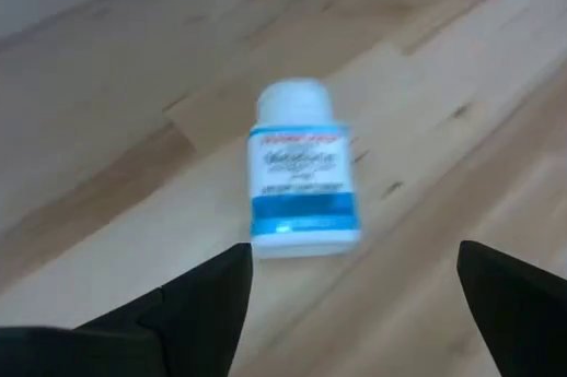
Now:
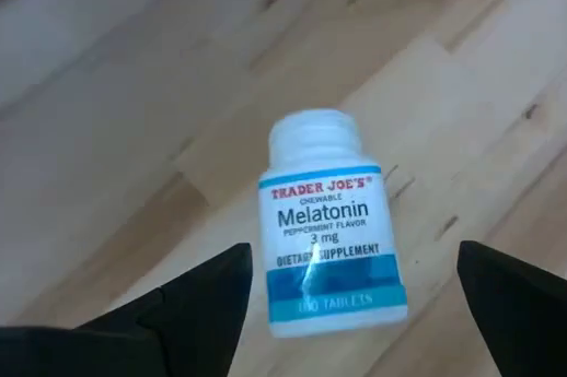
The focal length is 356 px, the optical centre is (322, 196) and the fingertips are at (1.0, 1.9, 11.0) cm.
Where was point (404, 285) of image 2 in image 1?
[358, 219]
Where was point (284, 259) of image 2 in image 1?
[267, 189]
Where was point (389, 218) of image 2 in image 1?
[350, 168]
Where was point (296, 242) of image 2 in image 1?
[277, 177]
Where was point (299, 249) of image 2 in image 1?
[280, 182]
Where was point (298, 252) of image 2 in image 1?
[279, 185]
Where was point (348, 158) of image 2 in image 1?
[323, 120]
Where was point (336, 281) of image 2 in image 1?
[306, 208]
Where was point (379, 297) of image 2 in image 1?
[338, 222]
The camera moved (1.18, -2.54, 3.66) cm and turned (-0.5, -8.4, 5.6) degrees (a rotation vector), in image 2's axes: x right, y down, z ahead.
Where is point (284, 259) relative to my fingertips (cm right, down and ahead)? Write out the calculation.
Same point in image 1: (267, 189)
Lens distortion: small
Corrected for the turn = (267, 189) rotated by (0.5, 8.4, -5.6) degrees = (319, 189)
Shift in y = 189 - 259 = -70 px
Pixels from centre = 189 - 196 = -7 px
Depth = (focal length × move down - pixels from centre × move ahead) / shift = (356 × (-2.54) - (-7) × 3.66) / (-70) = (-904.24 - (-25.62)) / (-70) = -878.62 / (-70) = 12.6 cm
Right of the camera = (x - centre x) × depth / focal length = (284 - 322) × 12.6 / 356 = -1.3 cm
Down from the camera = (y - centre y) × depth / focal length = (259 - 196) × 12.6 / 356 = 2.2 cm
From the fingertips = (right, down, depth) - fingertips = (-1.3, 2.2, 12.6) - (1.0, 1.9, 11.0) = (-2.3, 0.3, 1.6) cm
Between the fingers? maybe
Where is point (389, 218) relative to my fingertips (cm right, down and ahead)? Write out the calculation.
Same point in image 1: (350, 168)
Lens distortion: small
Corrected for the turn = (350, 168) rotated by (0.5, 8.4, -5.6) degrees = (400, 159)
Shift in y = 159 - 218 = -59 px
Pixels from centre = 159 - 196 = -37 px
Depth = (focal length × move down - pixels from centre × move ahead) / shift = (356 × (-2.54) - (-37) × 3.66) / (-59) = (-904.24 - (-135.42)) / (-59) = -768.82 / (-59) = 13.0 cm
Right of the camera = (x - centre x) × depth / focal length = (389 - 322) × 13.0 / 356 = 2.4 cm
Down from the camera = (y - centre y) × depth / focal length = (218 - 196) × 13.0 / 356 = 0.8 cm
From the fingertips = (right, down, depth) - fingertips = (2.4, 0.8, 13.0) - (1.0, 1.9, 11.0) = (1.4, -1.1, 2.0) cm
Between the fingers? no
